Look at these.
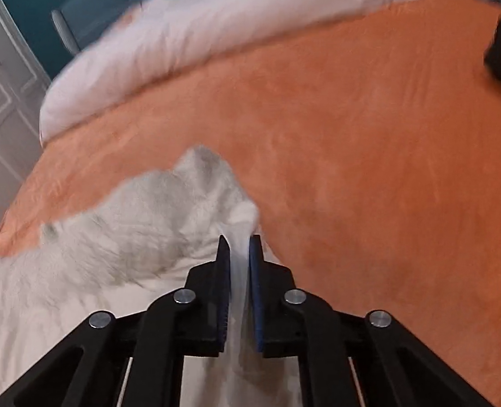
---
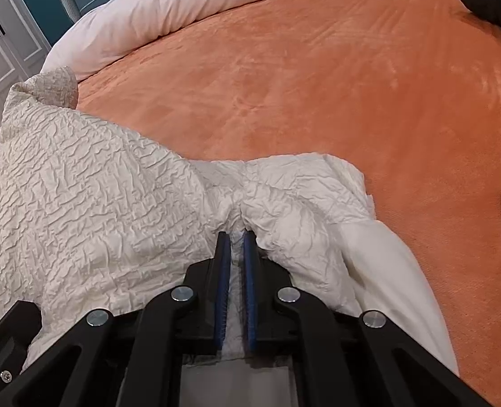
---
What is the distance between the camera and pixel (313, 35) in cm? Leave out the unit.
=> 33.3
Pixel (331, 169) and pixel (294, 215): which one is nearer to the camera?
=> pixel (294, 215)
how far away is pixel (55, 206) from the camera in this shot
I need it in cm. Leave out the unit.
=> 10.1
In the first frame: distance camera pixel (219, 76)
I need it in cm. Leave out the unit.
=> 61.6
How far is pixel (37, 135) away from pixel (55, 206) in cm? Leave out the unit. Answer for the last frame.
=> 4.9
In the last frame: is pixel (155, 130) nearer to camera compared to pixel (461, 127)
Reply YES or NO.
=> NO.
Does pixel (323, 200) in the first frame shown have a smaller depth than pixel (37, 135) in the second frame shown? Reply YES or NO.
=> NO.
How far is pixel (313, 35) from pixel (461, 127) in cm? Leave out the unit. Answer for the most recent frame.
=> 26.8
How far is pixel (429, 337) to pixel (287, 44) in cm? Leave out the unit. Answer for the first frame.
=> 67.6
